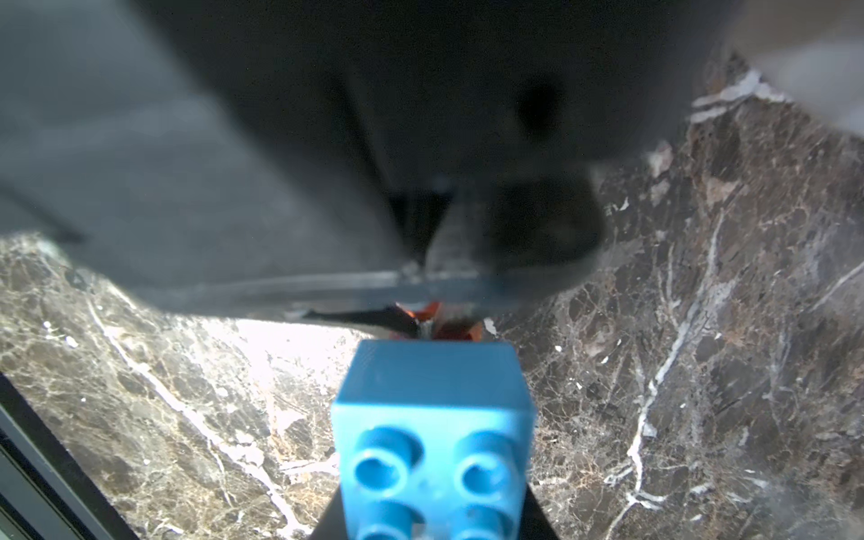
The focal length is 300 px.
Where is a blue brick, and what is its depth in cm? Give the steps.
Pixel: (433, 407)
Opposite edges: (335, 440), (530, 440)
Apparent size = 530 − 335 = 195 px
Actual size ≈ 3.1 cm
Depth = focal length × actual size ÷ apparent size = 300 × 3.1 ÷ 195 = 4.8 cm
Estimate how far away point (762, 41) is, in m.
0.12
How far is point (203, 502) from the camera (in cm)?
19.2
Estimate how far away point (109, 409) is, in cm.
16.4
